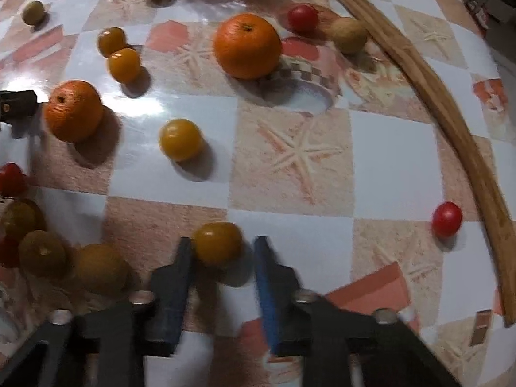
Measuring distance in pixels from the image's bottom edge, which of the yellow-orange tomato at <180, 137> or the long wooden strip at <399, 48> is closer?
the yellow-orange tomato

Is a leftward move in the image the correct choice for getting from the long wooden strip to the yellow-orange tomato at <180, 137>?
yes

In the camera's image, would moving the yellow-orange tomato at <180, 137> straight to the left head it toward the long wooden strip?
no

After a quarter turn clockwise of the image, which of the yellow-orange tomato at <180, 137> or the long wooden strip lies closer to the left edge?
the yellow-orange tomato

